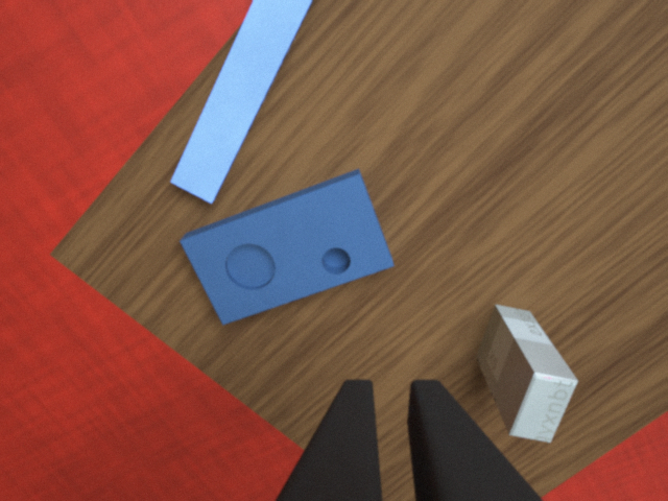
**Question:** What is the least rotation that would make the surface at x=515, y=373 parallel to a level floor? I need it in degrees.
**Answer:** 90

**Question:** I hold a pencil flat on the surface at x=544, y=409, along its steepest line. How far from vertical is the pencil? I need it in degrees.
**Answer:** 90

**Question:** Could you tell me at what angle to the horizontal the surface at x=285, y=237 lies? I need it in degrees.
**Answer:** 0

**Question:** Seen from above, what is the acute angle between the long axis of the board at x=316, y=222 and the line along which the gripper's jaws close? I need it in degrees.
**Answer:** 21

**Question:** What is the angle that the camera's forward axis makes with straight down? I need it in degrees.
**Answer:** 21

